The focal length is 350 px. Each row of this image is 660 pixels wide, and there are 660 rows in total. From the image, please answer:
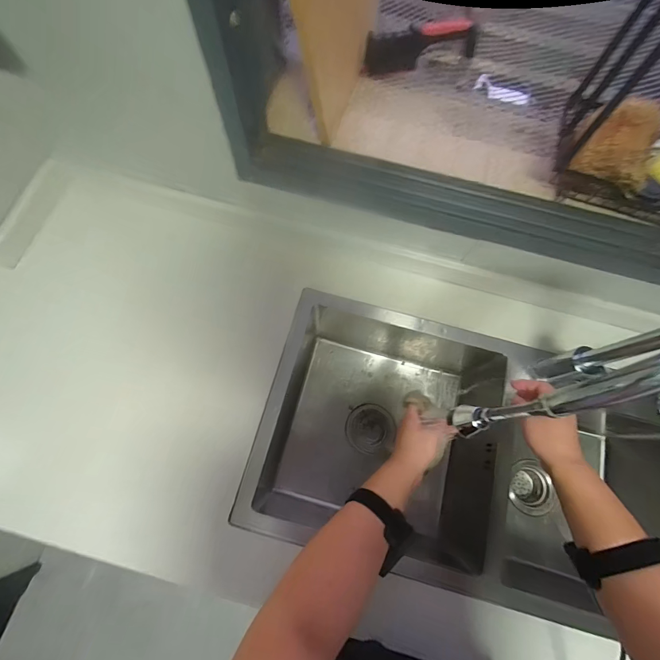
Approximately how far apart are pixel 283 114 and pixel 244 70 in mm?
147

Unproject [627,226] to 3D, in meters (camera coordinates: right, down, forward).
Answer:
(0.453, -0.157, 0.530)

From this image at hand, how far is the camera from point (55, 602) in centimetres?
110.5

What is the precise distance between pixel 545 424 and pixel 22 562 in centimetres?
146.9

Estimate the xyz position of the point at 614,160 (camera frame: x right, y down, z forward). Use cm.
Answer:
(37.5, -22.3, 45.7)

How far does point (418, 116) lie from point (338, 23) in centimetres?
19.2

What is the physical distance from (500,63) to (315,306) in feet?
1.955

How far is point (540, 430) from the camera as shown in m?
0.450

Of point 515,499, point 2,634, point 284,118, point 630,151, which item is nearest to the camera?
point 630,151

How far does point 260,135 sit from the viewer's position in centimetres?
54.8

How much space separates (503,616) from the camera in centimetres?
54.4

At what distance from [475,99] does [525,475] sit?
790 mm

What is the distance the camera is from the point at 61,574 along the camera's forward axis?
112.2 cm

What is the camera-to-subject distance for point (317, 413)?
0.785m

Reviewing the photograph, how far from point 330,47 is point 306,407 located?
0.649 metres

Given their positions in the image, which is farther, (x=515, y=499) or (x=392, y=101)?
(x=515, y=499)

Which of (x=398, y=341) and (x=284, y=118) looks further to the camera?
(x=398, y=341)

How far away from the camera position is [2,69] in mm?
517

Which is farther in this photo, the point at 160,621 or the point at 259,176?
the point at 160,621

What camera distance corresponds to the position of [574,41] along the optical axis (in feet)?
2.278

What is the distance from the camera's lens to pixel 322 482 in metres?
0.754

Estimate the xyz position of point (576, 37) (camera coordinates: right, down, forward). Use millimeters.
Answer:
(493, -584, 695)

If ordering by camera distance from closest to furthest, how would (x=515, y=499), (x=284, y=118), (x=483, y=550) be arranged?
(x=483, y=550) < (x=284, y=118) < (x=515, y=499)
